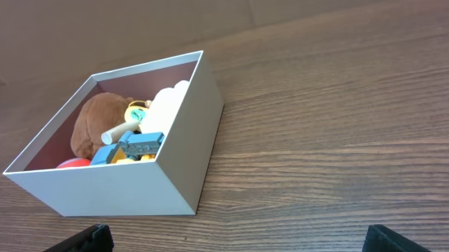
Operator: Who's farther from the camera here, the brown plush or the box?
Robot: brown plush
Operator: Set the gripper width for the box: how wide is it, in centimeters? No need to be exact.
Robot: 22
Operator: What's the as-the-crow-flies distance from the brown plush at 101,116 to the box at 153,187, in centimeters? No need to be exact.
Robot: 15
